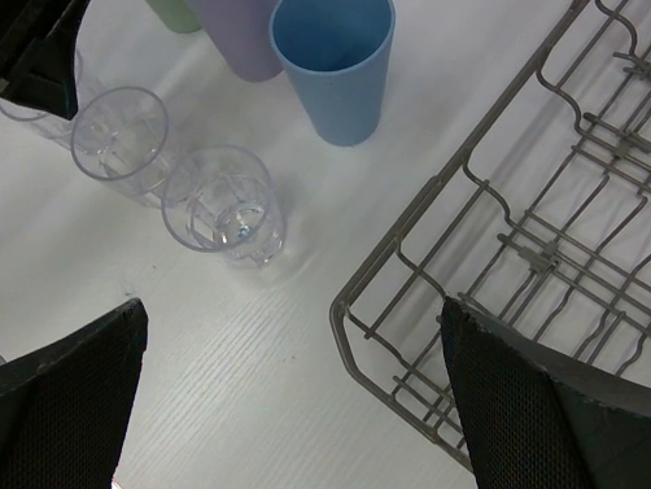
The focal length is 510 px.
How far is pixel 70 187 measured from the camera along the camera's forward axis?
1.574 ft

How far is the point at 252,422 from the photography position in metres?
0.397

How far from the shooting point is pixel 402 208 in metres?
0.434

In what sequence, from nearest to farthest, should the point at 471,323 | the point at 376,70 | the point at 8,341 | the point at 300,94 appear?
the point at 471,323
the point at 376,70
the point at 300,94
the point at 8,341

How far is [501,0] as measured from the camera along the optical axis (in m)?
0.482

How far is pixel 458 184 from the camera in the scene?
1.424 feet

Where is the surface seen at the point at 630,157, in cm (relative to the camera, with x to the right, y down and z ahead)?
(24.5, -7.0, 41.7)

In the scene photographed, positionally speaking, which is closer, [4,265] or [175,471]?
[175,471]

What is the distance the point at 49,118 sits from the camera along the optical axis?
1.459 feet

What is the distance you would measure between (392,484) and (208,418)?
150 mm

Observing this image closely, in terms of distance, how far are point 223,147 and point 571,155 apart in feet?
0.927

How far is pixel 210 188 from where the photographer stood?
16.67 inches

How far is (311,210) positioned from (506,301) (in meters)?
0.174

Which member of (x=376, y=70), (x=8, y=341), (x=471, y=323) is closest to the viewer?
(x=471, y=323)

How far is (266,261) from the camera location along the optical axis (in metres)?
0.434

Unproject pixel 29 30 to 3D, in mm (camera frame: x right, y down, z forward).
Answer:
(-184, -133, 302)

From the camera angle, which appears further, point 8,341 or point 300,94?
point 8,341

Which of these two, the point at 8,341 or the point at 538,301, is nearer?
the point at 538,301

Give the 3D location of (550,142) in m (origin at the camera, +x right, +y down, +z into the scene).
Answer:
(0.189, -0.086, 0.435)

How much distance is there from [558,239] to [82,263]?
410 mm

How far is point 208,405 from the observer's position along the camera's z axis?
40.4 centimetres

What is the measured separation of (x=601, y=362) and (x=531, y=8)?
32.0 cm

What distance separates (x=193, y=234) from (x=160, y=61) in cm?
22.0
